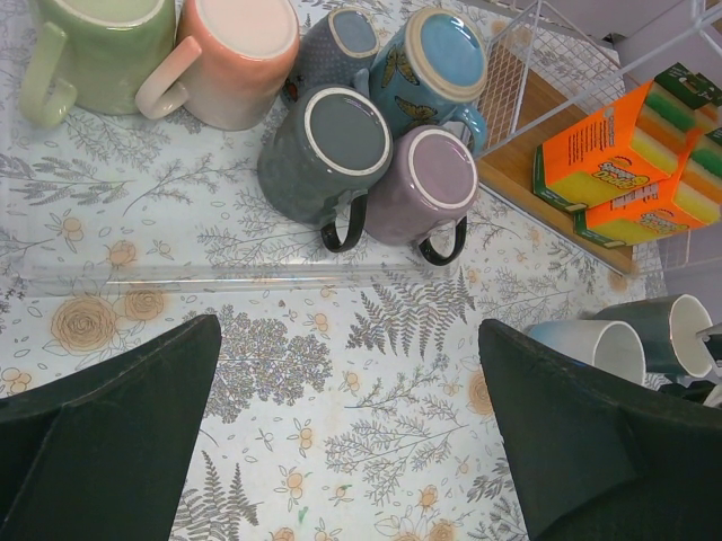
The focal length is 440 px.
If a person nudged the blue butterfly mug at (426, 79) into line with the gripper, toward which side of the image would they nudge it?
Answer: Left.
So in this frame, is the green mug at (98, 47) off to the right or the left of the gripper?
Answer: Left.
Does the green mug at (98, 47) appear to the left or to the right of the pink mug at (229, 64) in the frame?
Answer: Left.
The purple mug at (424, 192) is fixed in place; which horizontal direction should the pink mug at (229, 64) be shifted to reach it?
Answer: Right.
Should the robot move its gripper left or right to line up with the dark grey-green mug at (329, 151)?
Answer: Left.
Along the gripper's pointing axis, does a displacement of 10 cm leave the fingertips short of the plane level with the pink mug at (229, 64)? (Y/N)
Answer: Y.
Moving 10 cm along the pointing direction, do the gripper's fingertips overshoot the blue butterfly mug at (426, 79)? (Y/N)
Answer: N.
